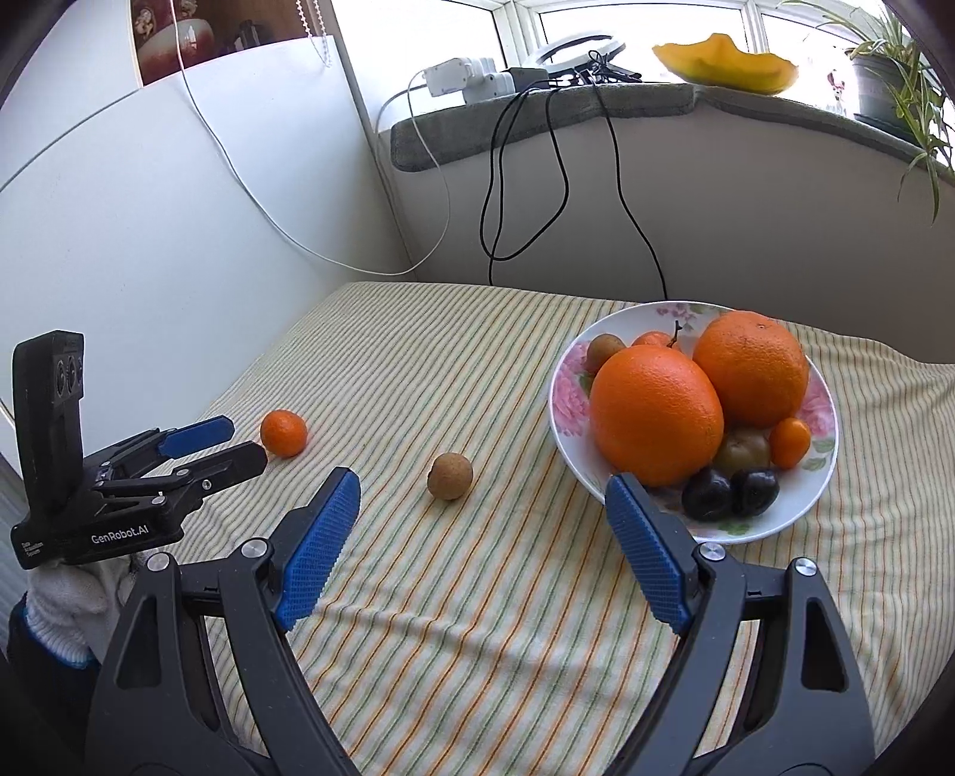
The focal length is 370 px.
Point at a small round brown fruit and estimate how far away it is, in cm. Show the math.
Pixel: (449, 478)
Edges: (431, 468), (469, 485)
Apparent size = sqrt((469 - 431)**2 + (485 - 468)**2) = 42 px
True size ~ 2.3 cm
Distance from the camera = focal length * true size / apparent size = 370 * 2.3 / 42 = 20.3 cm
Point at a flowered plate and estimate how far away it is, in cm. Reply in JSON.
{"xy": [585, 453], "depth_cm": 17.6}
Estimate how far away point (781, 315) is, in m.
0.346
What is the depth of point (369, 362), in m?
0.329
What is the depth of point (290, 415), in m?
0.260
